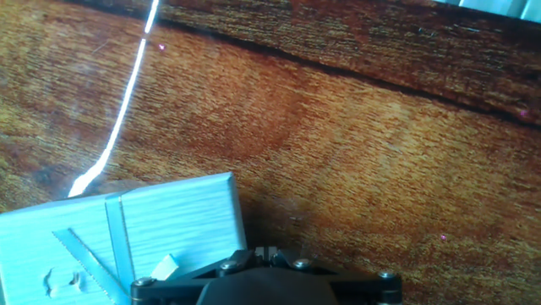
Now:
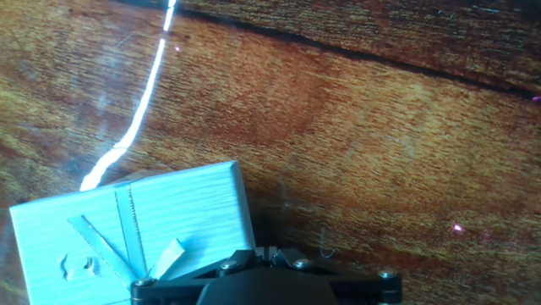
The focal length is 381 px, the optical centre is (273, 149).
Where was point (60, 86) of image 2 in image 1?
[32, 93]
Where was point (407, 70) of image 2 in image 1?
[385, 88]
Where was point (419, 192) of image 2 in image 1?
[395, 213]
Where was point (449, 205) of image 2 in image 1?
[425, 227]
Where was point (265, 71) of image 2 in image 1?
[242, 84]
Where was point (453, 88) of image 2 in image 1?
[432, 108]
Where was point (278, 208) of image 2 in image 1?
[252, 225]
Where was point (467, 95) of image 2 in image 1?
[446, 115]
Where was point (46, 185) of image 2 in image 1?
[15, 195]
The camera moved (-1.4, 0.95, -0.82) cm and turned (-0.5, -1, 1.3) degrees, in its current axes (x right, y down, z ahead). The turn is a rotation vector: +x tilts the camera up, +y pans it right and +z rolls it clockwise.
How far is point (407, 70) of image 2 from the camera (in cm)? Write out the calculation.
Match in image 1: (385, 88)
Lens distortion: small
Without the rotation = (385, 88) rotated by (0.5, 1, -1.3) degrees = (391, 82)
Parallax in x = 391 - 407 = -16 px
Pixels from centre = 391 - 273 = 118 px
Depth = (focal length * move right - pixels from centre * move ahead) / parallax = (381 * (-1.4) - 118 * (-0.82)) / (-16) = (-533.4 - (-96.76)) / (-16) = -436.64 / (-16) = 27.3 cm
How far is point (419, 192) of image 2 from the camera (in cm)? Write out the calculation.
Match in image 1: (395, 213)
Lens distortion: small
Without the rotation = (395, 213) rotated by (0.5, 1, -1.3) degrees = (404, 207)
Parallax in x = 404 - 419 = -15 px
Pixels from centre = 404 - 273 = 131 px
Depth = (focal length * move right - pixels from centre * move ahead) / parallax = (381 * (-1.4) - 131 * (-0.82)) / (-15) = (-533.4 - (-107.42)) / (-15) = -425.98 / (-15) = 28.4 cm
